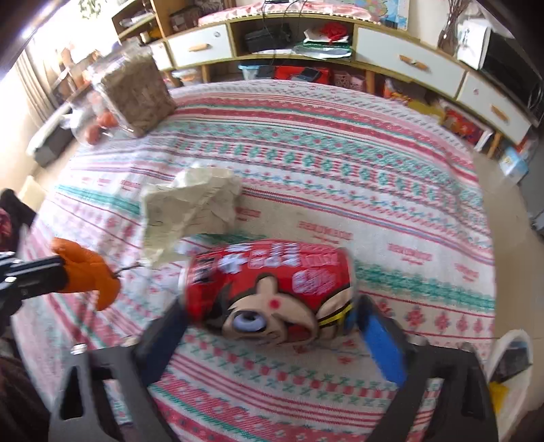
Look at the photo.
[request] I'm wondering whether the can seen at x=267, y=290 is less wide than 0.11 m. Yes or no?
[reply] yes
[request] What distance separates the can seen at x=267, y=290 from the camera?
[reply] 8.5 cm
